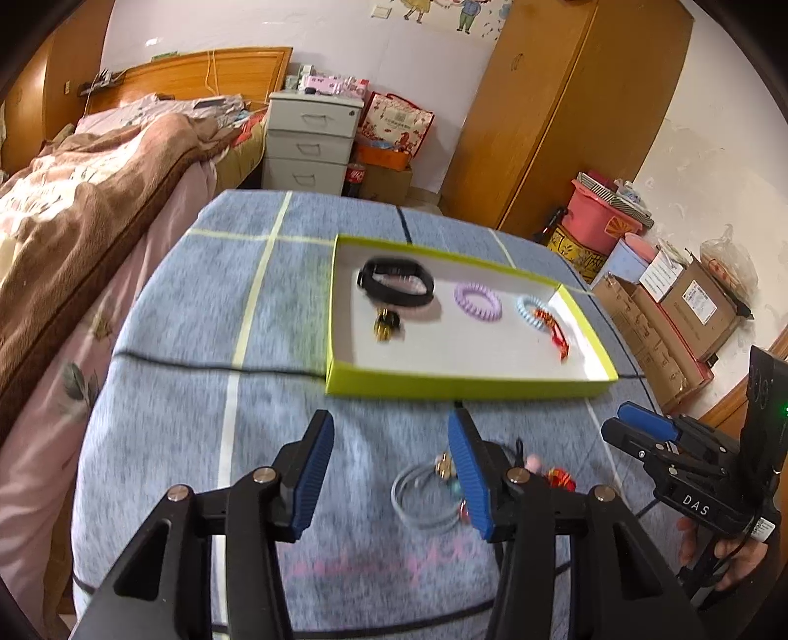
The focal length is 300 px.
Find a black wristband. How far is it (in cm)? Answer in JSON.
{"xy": [400, 267], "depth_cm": 26.7}
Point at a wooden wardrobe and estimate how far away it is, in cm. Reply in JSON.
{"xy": [592, 116], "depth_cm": 68.9}
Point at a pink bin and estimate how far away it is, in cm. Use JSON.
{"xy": [595, 223], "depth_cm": 86.1}
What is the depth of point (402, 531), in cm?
14.4
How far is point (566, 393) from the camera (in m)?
0.23
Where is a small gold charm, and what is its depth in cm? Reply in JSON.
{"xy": [387, 323], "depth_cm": 23.0}
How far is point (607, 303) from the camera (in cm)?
67.5
